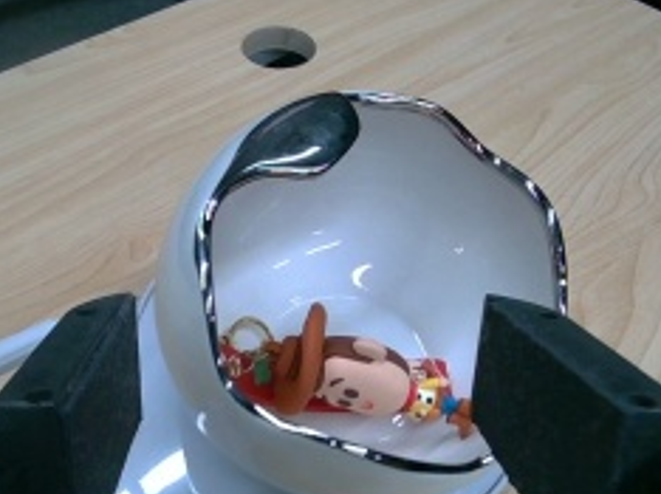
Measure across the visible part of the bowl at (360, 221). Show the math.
Real size ≈ 13.6 cm
Edges: (272, 485), (437, 107)
Apparent size = √((437 − 272)² + (485 − 107)²) = 412 px
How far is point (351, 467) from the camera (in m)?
0.157
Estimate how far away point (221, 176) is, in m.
0.170
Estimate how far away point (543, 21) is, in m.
0.426
